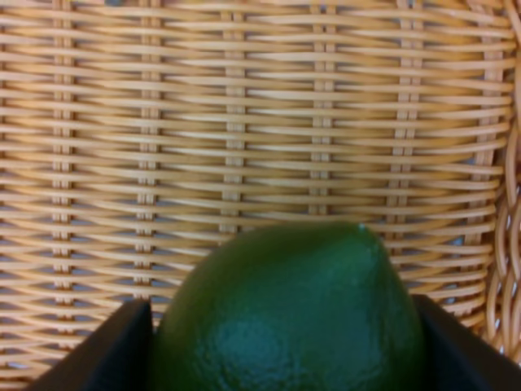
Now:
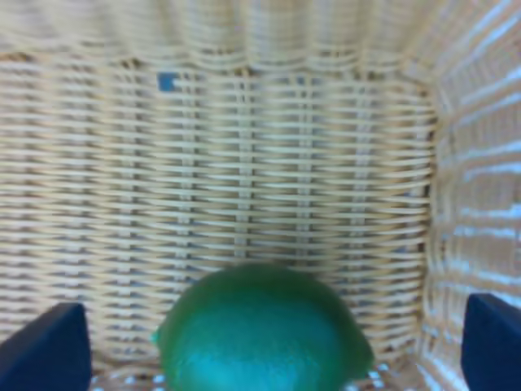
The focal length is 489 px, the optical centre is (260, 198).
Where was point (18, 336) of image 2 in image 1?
on the gripper
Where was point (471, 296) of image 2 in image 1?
on the gripper
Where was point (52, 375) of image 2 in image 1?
on the gripper
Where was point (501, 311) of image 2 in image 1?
on the gripper
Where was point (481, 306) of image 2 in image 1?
on the gripper
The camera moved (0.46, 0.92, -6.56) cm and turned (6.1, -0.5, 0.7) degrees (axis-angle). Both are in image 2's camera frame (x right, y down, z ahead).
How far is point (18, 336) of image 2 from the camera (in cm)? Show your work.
Same point in image 1: it moves with the camera, so can't triangulate
Depth ~ 9.8 cm
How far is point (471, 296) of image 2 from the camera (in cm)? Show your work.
Same point in image 1: it moves with the camera, so can't triangulate
Depth ~ 11.5 cm
